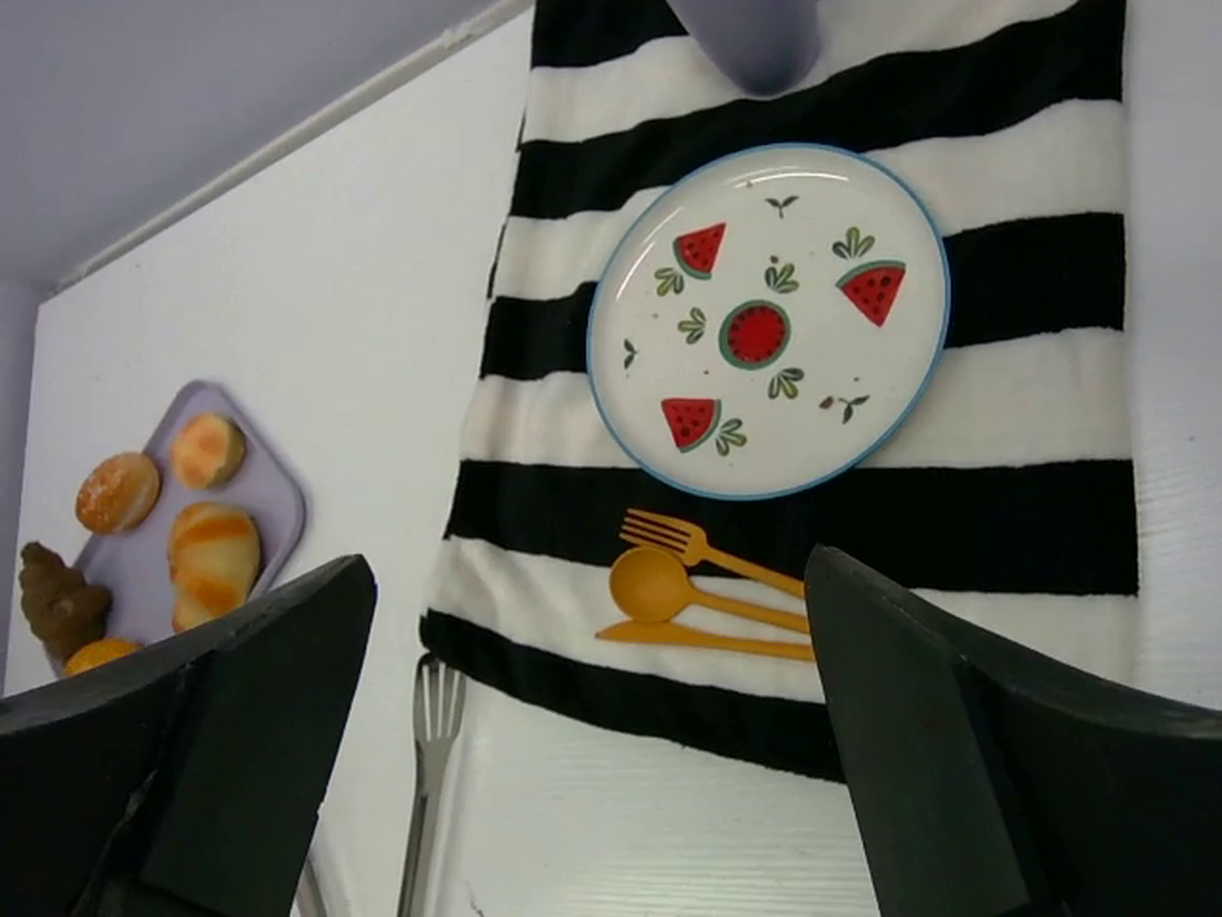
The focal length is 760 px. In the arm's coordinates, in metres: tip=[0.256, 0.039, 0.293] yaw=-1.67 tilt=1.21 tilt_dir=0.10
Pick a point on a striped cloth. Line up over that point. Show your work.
Striped cloth: at (995, 505)
Spot straight below the gripper: (865, 633)
Error right in the picture ~ 0.067 m
Error up in the picture ~ 0.056 m
Picture right, in the arm's axes = (cos(yaw), sin(yaw)) = (cos(-1.67), sin(-1.67)) = (-0.099, -0.995)
Picture up, in the arm's axes = (-sin(yaw), cos(yaw)) = (0.995, -0.099)
Move = error right * picture right + error up * picture up = 0.067 * (-0.099, -0.995) + 0.056 * (0.995, -0.099) = (0.049, -0.072) m
New position = tip + move = (0.256, 0.039) + (0.049, -0.072) = (0.305, -0.033) m
Distance to move = sqrt(0.049**2 + (-0.072)**2) = 0.087 m
Lined up before the move (within 0.02 m)? 0.087 >= 0.02, so no
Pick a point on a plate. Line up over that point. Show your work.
Plate: at (770, 314)
Spot straight below the gripper: (865, 633)
Error right in the picture ~ -0.032 m
Error up in the picture ~ 0.178 m
Picture right, in the arm's axes = (cos(yaw), sin(yaw)) = (cos(-1.67), sin(-1.67)) = (-0.099, -0.995)
Picture up, in the arm's axes = (-sin(yaw), cos(yaw)) = (0.995, -0.099)
Move = error right * picture right + error up * picture up = -0.032 * (-0.099, -0.995) + 0.178 * (0.995, -0.099) = (0.180, 0.014) m
New position = tip + move = (0.256, 0.039) + (0.180, 0.014) = (0.436, 0.053) m
Distance to move = sqrt(0.180**2 + 0.014**2) = 0.181 m
Lined up before the move (within 0.02 m)? 0.181 >= 0.02, so no
